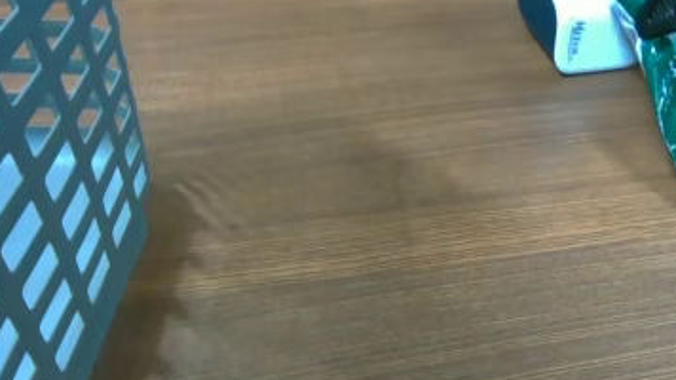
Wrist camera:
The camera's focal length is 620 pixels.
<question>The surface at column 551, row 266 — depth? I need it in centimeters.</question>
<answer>35.9 centimeters</answer>
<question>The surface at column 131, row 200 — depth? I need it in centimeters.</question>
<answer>34.9 centimeters</answer>
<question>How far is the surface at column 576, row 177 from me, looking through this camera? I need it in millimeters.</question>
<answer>417 millimeters</answer>
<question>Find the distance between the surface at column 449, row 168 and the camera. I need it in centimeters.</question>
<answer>43.2 centimeters</answer>
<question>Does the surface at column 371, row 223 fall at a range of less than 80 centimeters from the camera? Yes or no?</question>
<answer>yes</answer>
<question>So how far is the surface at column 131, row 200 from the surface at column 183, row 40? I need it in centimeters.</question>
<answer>26.3 centimeters</answer>
